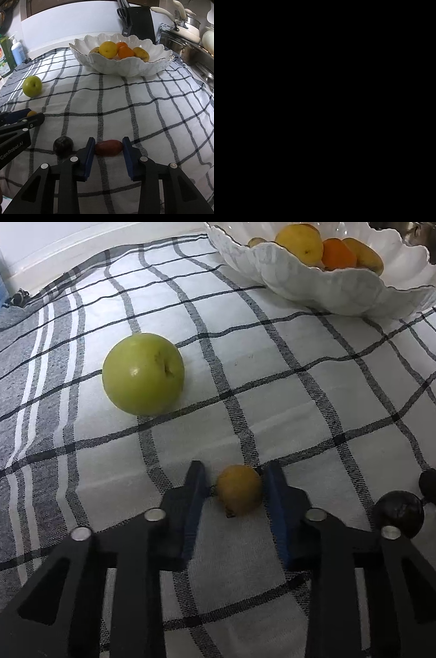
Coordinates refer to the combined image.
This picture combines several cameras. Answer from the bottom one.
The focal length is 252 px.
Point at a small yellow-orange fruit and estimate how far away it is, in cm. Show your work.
Location: (240, 489)
Edges: (219, 501), (261, 476)
Size in the image = √((261 − 219)² + (501 − 476)²) = 49 px
Actual size ≈ 2.2 cm
Depth = focal length × actual size / size in the image = 252 × 2.2 / 49 = 11.3 cm
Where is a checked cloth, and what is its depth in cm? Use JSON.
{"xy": [319, 381], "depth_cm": 16.5}
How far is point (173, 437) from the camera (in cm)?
14.1
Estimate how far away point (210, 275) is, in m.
0.259
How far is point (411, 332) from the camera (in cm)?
20.8
